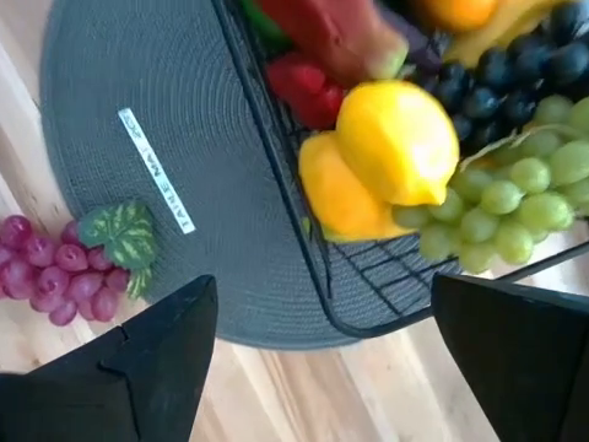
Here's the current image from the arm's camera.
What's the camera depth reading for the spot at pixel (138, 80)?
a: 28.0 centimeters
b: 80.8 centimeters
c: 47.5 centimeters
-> a
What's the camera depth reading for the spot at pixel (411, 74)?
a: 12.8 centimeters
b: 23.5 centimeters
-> b
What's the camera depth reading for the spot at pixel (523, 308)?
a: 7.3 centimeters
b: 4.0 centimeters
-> a
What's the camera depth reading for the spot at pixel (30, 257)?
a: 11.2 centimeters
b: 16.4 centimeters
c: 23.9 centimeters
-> c
